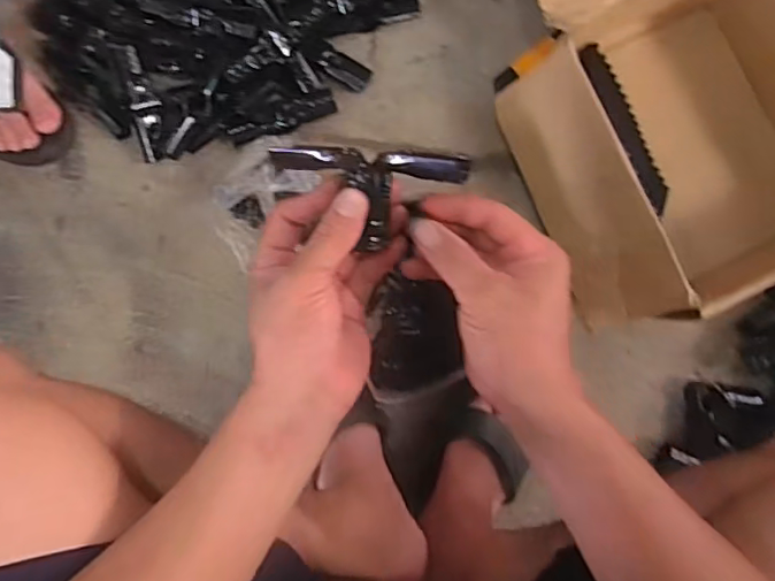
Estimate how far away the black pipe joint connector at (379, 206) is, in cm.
40.9
